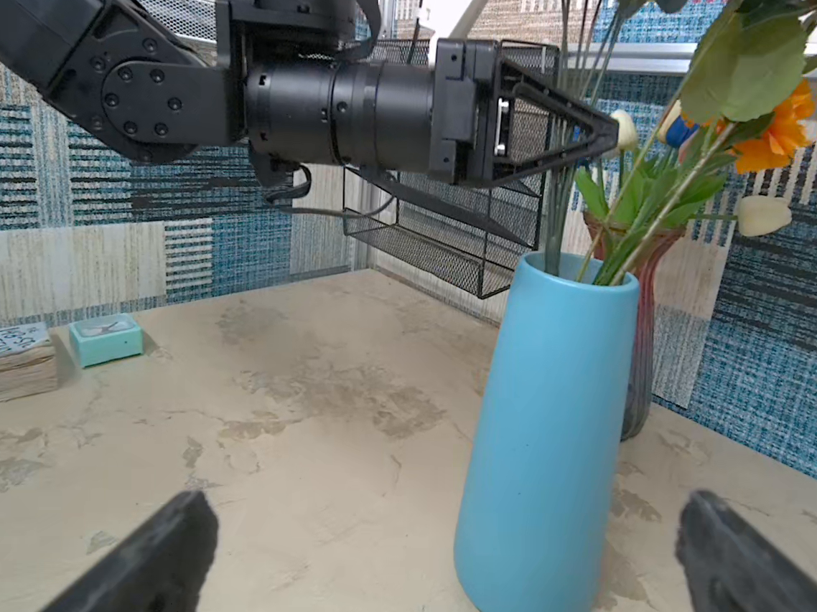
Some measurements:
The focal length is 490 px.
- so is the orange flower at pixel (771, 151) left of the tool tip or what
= no
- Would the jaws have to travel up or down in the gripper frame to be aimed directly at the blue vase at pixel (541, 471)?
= down
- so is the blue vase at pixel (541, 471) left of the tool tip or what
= no
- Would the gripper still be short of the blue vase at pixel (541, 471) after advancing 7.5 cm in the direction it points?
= yes
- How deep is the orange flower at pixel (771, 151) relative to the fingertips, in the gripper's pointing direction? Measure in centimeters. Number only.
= 22.1
